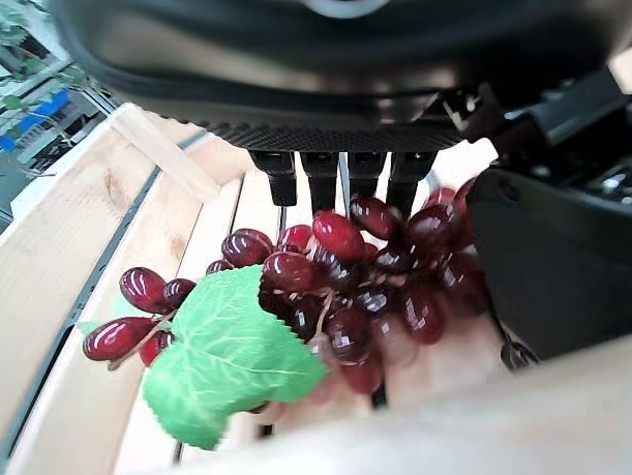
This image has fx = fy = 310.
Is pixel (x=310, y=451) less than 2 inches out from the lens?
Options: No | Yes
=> No
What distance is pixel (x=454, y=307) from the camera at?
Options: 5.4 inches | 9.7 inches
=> 5.4 inches
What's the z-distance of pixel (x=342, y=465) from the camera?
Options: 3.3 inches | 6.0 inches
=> 3.3 inches
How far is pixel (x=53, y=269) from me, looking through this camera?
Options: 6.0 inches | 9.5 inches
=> 9.5 inches
